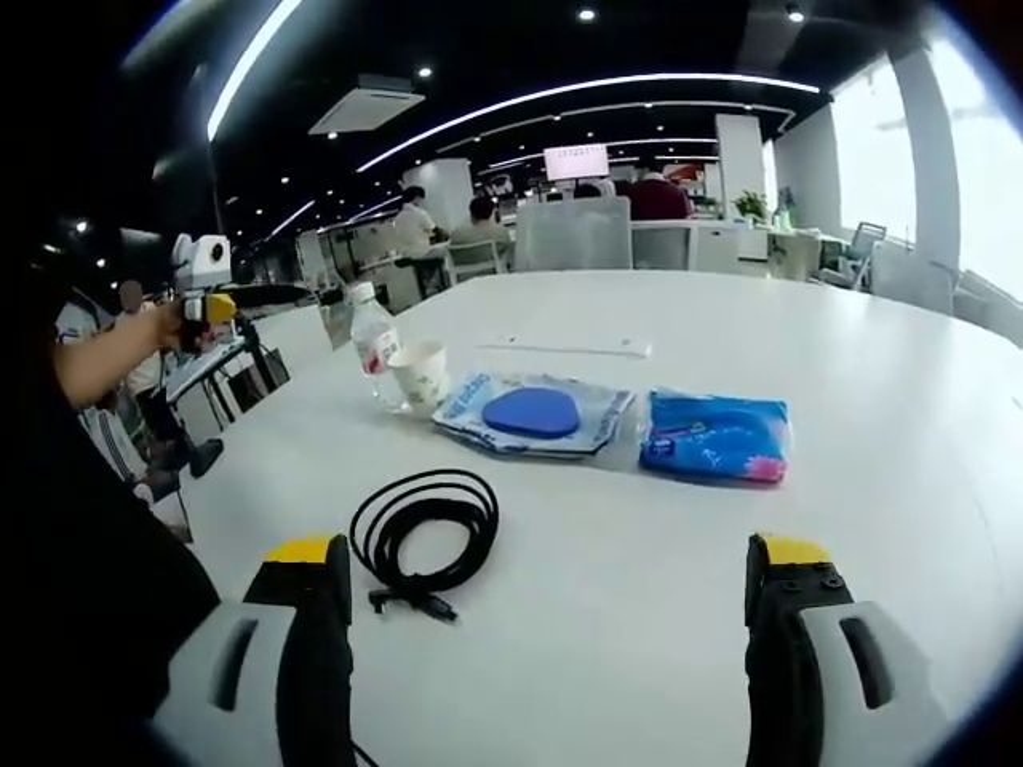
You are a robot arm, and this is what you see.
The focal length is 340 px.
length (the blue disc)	112 millimeters
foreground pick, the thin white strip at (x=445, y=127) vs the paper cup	the paper cup
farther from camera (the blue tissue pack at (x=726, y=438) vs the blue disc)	the blue disc
